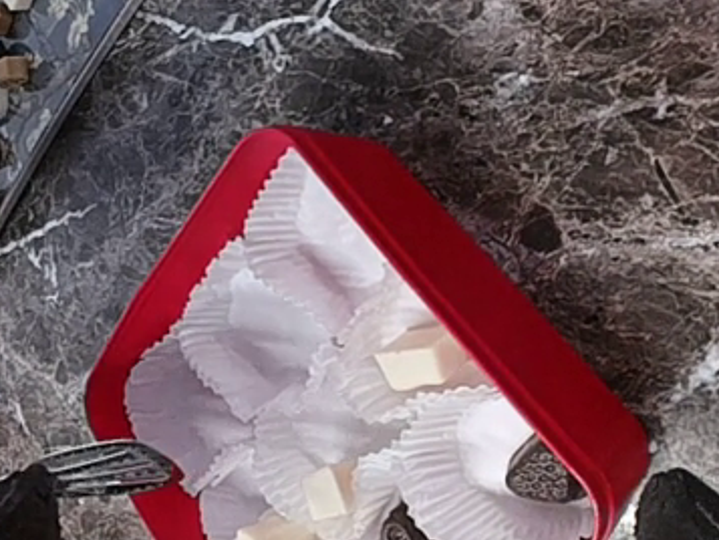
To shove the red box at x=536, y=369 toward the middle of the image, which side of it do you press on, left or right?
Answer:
right
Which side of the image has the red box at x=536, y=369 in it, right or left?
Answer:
right
